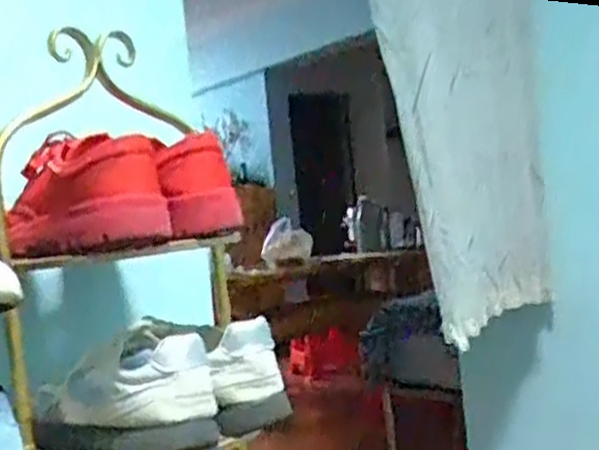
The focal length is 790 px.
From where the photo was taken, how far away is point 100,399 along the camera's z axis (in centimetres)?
66.5

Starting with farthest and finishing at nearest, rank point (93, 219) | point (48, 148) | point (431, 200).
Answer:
point (431, 200) → point (48, 148) → point (93, 219)

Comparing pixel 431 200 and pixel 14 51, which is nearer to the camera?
pixel 14 51

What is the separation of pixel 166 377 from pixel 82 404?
88mm

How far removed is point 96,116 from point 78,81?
0.09 metres

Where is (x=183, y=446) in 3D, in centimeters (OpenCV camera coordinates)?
(-10.0, 19.1, 67.9)

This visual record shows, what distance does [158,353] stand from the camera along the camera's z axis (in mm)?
657

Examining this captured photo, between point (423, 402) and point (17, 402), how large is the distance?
1849 mm

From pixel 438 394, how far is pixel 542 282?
0.48 m

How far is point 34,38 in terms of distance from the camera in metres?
0.73

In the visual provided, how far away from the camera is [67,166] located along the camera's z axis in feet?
2.23

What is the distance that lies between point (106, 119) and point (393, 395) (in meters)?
1.81

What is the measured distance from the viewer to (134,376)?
2.142 feet

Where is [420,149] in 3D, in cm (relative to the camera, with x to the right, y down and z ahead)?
(27.0, -16.8, 177.2)

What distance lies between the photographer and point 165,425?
25.26 inches

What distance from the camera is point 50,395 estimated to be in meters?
0.71

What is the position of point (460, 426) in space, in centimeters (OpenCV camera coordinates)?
(49.3, 61.8, 244.8)

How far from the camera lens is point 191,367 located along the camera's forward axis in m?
0.68

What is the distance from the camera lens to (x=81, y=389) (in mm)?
683

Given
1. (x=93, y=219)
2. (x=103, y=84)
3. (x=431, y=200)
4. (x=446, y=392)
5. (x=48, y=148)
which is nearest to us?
(x=93, y=219)

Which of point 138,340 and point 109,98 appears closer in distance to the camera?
point 138,340

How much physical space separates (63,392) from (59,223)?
0.501ft

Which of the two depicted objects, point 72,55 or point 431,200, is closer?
point 72,55
